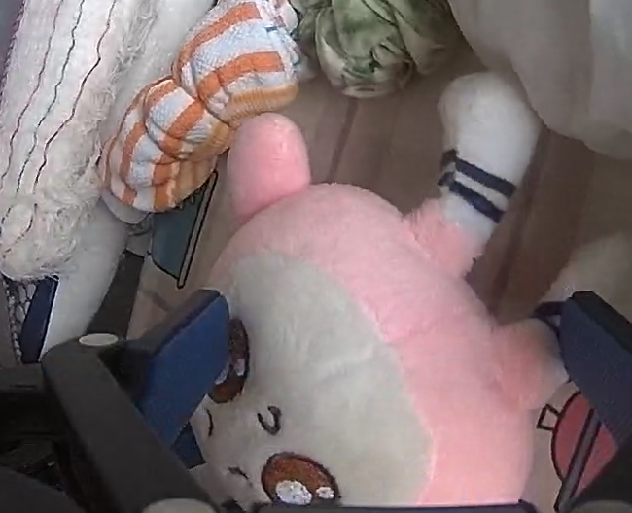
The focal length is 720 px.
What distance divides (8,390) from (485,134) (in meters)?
0.108

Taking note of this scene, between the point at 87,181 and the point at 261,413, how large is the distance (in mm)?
185

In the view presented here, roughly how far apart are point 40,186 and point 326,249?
0.191 m

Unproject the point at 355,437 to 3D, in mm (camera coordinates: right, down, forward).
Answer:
(6, 32, 126)

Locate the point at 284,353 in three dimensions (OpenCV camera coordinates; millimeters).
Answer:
(-6, 18, 134)

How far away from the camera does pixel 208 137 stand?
10.24 inches

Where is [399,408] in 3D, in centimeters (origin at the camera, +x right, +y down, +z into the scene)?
(1.4, 2.7, 12.5)

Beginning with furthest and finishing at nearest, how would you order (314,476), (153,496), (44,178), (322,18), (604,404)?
(44,178), (322,18), (314,476), (604,404), (153,496)

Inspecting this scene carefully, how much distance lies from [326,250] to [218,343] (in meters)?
0.027

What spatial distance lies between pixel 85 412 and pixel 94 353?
0.017m

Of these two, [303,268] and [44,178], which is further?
[44,178]

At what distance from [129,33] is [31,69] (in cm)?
4.9

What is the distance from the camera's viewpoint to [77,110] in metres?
0.285

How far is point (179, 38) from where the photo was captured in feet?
1.037

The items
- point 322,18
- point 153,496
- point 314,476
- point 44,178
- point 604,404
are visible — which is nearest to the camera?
point 153,496

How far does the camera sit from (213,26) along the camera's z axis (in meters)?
0.242

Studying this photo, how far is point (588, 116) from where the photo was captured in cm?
14.1

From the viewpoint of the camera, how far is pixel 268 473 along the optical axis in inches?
5.41

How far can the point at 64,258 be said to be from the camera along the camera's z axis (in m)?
0.293

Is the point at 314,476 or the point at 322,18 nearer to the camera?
the point at 314,476

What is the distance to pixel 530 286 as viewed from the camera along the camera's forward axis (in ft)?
0.650

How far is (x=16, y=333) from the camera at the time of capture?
32.2cm
